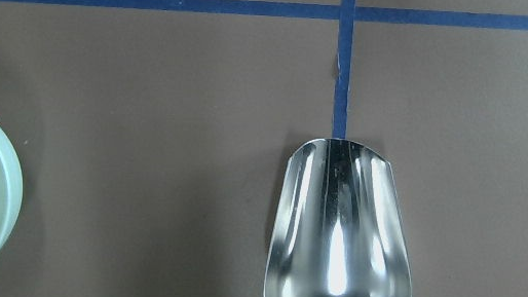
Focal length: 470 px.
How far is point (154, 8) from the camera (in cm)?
33.4
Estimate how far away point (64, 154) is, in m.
0.341
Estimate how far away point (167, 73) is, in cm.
33.6
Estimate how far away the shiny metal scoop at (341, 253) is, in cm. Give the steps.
Real size ~ 9.3 cm
Endpoints: (268, 253), (407, 253)
Size in pixels = 407 - 268 = 139 px
Distance from the camera = focal length * real size / size in pixels = 470 * 9.3 / 139 = 31.4 cm
